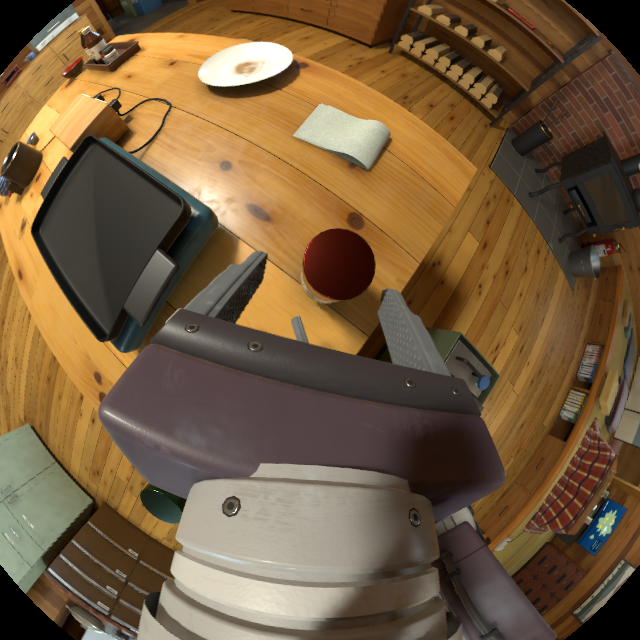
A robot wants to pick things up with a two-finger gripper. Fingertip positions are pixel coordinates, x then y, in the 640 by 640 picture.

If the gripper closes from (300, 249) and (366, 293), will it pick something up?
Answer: Yes

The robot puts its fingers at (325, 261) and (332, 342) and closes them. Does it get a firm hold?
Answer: No

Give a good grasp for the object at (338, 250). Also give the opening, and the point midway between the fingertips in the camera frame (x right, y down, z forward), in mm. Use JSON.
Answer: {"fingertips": [[305, 240], [364, 296]], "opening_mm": 90, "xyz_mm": [17, -57, 262]}

